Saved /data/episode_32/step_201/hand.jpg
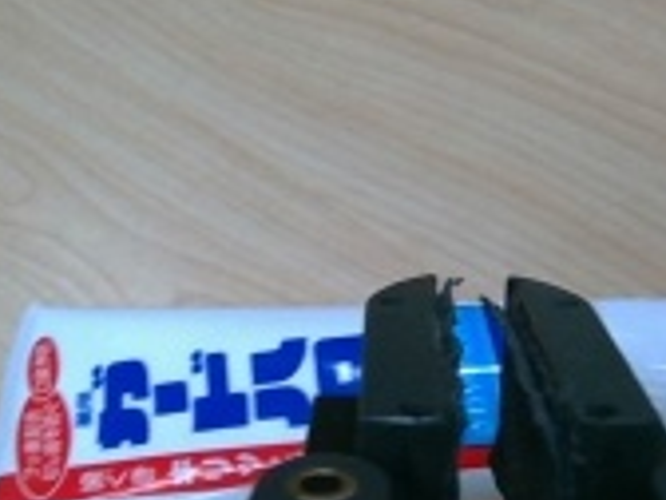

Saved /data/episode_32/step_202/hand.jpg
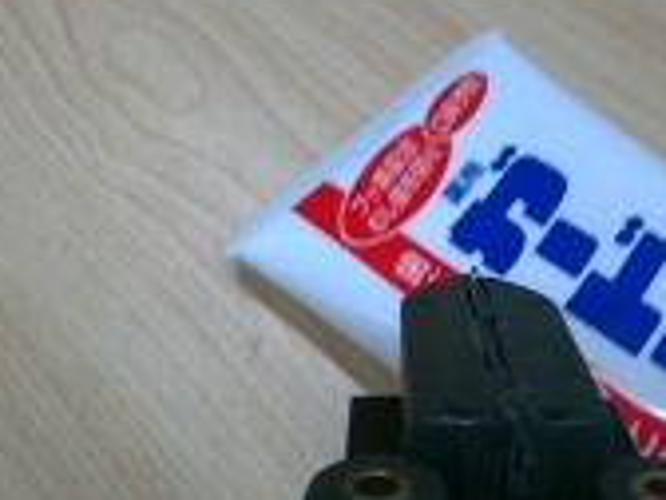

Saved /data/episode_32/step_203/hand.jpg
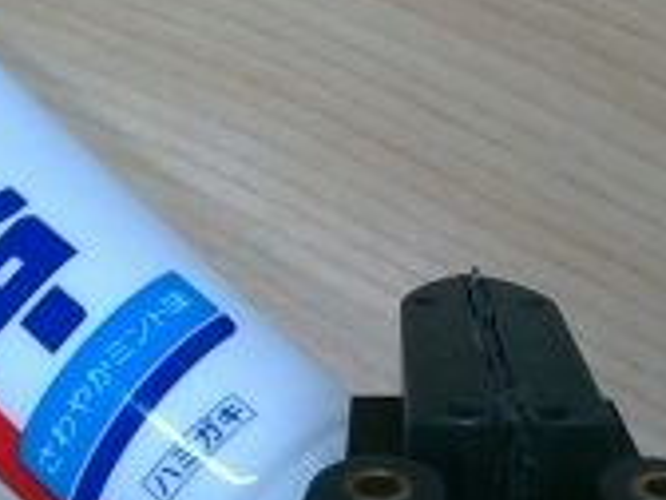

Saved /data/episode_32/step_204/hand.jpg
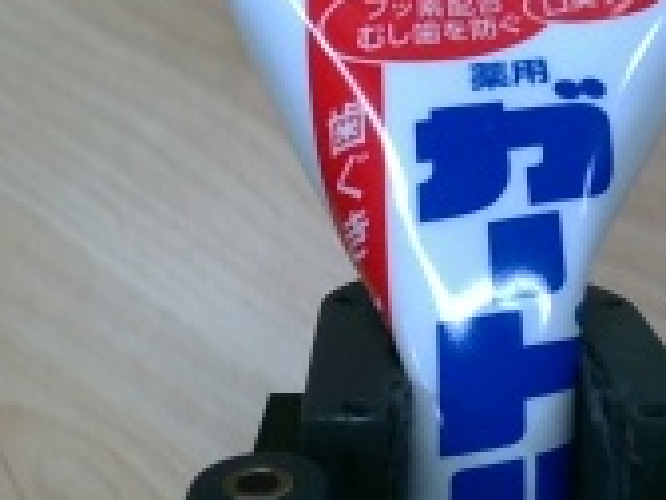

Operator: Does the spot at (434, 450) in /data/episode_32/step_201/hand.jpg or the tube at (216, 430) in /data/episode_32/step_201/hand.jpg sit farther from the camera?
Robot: the tube at (216, 430) in /data/episode_32/step_201/hand.jpg
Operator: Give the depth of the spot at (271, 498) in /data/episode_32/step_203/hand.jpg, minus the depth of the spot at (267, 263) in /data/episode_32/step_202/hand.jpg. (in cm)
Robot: -5 cm
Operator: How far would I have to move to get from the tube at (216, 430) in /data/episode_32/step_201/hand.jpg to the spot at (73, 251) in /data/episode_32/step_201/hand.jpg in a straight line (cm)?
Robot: approx. 8 cm
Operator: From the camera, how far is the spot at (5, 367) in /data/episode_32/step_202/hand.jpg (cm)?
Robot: approx. 14 cm
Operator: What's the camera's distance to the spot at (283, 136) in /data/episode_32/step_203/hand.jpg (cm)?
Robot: approx. 16 cm
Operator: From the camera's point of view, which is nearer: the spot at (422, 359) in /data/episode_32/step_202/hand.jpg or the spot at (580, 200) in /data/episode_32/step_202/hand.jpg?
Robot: the spot at (422, 359) in /data/episode_32/step_202/hand.jpg
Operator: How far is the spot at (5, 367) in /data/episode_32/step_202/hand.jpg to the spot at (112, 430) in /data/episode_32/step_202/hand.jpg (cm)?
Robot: approx. 2 cm
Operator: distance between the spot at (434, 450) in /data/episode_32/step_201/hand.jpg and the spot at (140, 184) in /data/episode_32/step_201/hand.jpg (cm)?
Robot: approx. 17 cm
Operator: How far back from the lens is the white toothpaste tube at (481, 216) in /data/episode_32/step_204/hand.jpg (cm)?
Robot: approx. 8 cm
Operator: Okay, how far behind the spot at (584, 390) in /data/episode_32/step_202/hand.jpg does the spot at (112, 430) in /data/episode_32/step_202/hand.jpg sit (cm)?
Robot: approx. 5 cm
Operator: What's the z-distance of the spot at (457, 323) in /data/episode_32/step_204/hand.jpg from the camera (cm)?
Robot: approx. 8 cm
